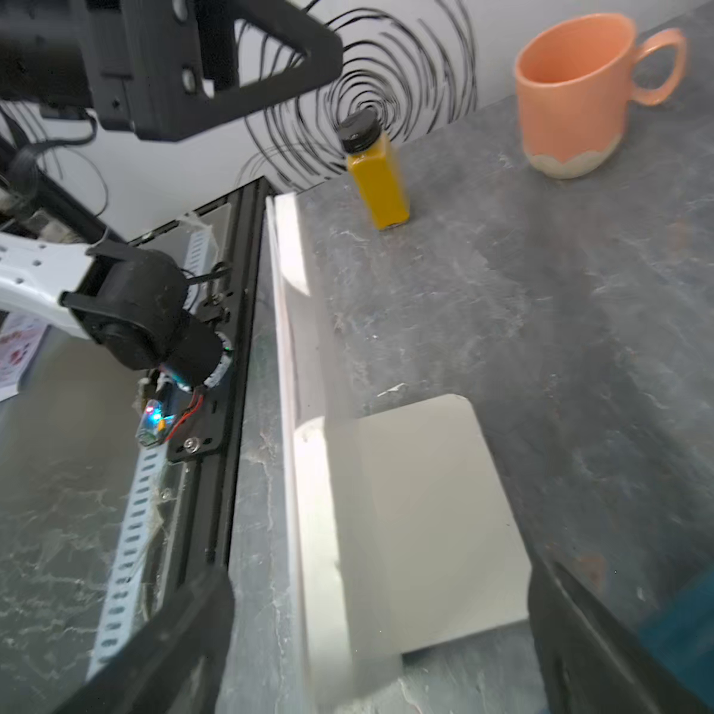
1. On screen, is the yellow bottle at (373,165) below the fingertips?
No.
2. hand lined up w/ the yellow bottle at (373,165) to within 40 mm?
No.
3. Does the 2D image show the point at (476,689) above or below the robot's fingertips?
Below.
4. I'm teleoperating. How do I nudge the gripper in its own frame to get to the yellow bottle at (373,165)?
10 mm left, 69 mm up and 363 mm forward.
